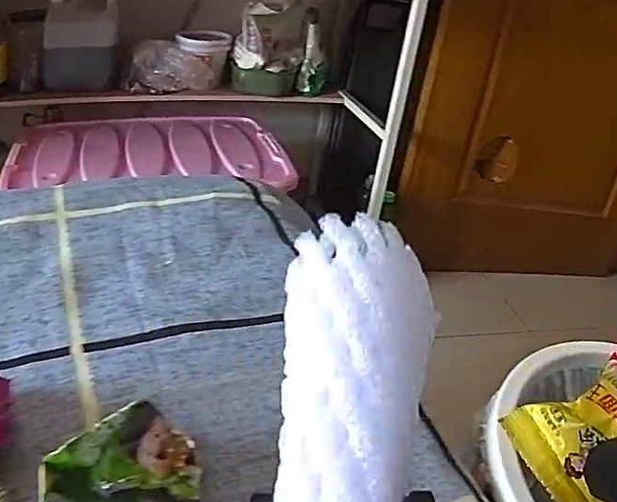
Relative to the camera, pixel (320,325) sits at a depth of 4.2 inches.
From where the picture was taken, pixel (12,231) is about 14.7 inches away.
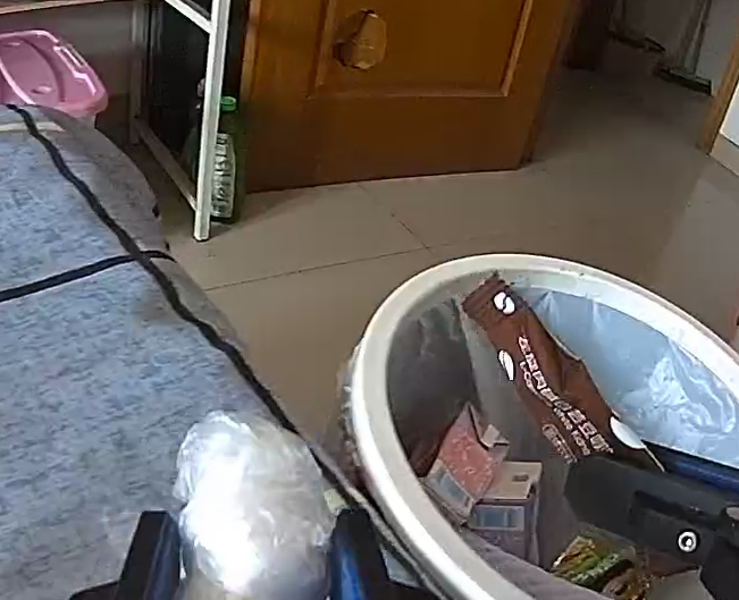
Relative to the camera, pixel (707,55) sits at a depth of 127.2 inches.
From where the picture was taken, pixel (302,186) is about 55.0 inches away.
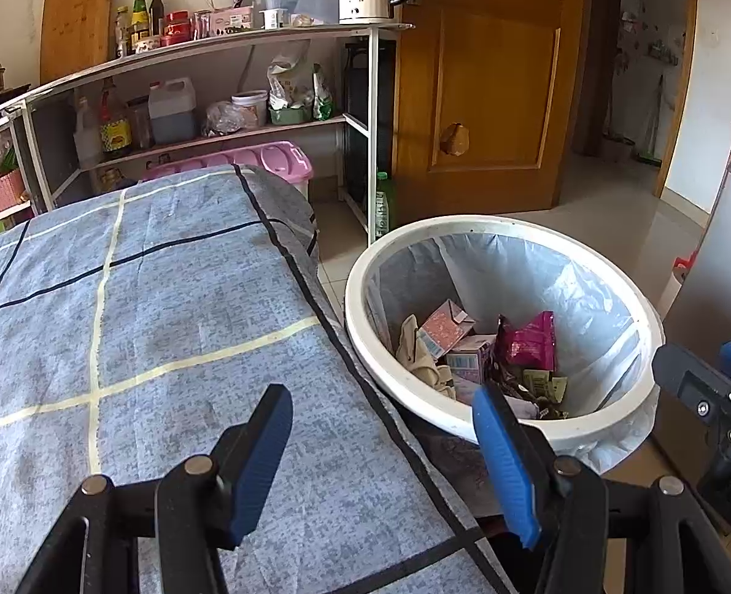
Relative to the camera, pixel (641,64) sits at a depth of 80.7 inches.
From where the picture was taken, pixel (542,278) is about 13.2 inches away.
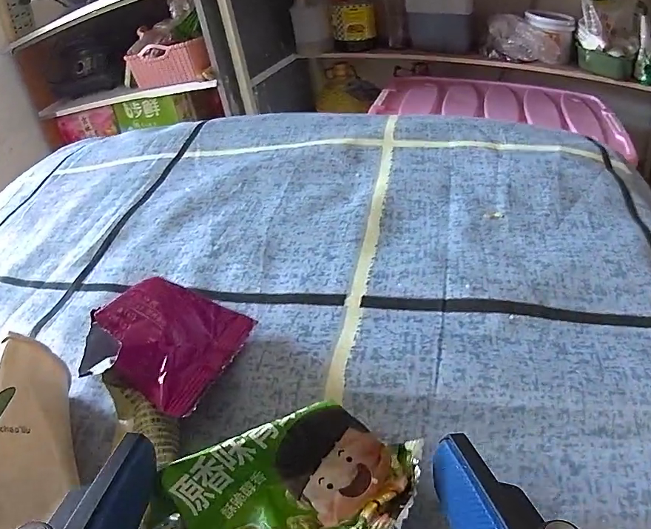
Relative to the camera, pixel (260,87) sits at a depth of 39.2 inches.
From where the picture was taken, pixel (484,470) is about 3.5 inches away.
